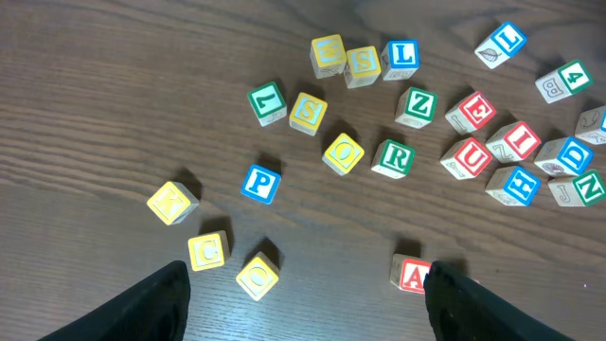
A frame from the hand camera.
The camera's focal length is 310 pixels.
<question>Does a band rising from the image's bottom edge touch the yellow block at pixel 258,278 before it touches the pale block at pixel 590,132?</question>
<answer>yes</answer>
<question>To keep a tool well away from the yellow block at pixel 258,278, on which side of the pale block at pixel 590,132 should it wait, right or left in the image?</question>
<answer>right</answer>
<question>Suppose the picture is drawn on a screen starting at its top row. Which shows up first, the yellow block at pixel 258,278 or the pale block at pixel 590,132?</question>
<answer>the pale block</answer>
